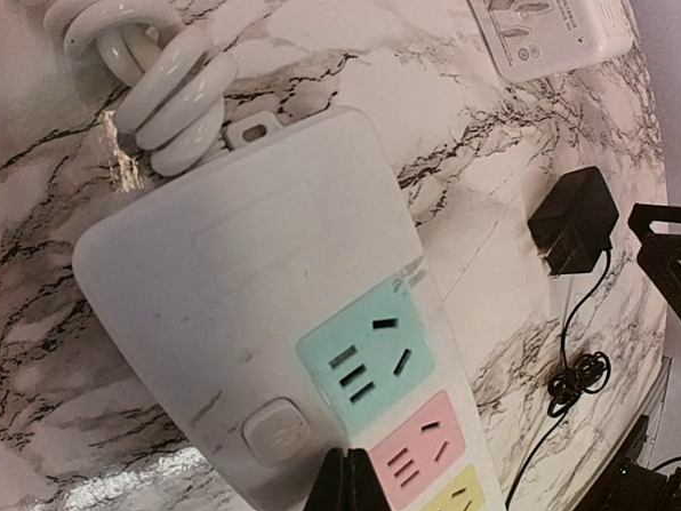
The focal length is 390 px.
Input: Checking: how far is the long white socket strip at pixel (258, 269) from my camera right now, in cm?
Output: 8.1 centimetres, roughly.
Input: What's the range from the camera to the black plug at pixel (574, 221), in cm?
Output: Maybe 15.6 centimetres.
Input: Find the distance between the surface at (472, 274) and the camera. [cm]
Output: Maybe 15.7 centimetres.
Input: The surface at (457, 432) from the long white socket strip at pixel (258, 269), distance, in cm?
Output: The distance is about 8.9 centimetres.
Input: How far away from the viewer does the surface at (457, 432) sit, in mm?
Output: The depth is 118 millimetres.
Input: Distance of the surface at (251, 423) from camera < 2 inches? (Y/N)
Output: N
